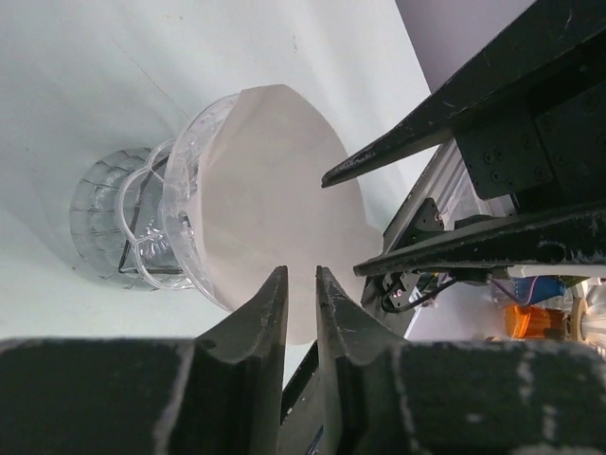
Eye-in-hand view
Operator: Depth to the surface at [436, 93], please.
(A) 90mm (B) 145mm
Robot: (B)
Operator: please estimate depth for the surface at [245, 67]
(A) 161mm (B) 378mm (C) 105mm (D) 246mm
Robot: (B)
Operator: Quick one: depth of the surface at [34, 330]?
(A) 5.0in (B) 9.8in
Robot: (B)
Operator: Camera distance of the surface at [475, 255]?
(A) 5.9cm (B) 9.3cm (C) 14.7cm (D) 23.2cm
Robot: (C)
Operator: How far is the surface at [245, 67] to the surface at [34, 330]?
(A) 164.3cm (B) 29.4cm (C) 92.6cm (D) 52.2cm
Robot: (B)
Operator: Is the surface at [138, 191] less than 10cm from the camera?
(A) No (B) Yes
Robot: (A)
